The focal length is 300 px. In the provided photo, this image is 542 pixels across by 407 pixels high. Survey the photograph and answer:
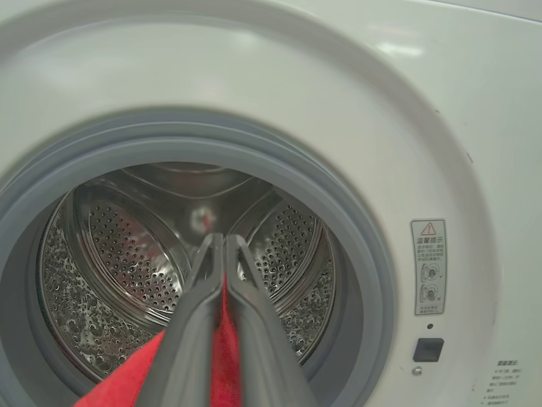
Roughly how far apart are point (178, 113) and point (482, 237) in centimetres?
22.0

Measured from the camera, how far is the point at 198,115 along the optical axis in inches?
6.81

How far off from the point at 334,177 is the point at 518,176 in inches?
4.91

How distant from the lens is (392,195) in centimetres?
20.7

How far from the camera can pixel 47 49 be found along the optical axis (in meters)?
0.152

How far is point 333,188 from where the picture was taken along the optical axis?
197mm

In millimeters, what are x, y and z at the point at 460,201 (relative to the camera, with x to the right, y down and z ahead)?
(127, -1, 217)

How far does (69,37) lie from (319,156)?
0.163 metres

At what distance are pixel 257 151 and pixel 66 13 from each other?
130mm

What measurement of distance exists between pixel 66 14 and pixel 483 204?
0.280 m

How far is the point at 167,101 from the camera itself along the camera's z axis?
0.551ft

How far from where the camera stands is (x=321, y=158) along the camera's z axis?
193 mm

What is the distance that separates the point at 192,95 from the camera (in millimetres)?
170

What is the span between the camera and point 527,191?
0.720ft

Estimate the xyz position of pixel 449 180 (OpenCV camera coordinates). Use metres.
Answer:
(0.118, -0.015, 0.213)

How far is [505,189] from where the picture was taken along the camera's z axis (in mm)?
214

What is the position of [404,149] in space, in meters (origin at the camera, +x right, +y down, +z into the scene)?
(0.086, -0.035, 0.205)
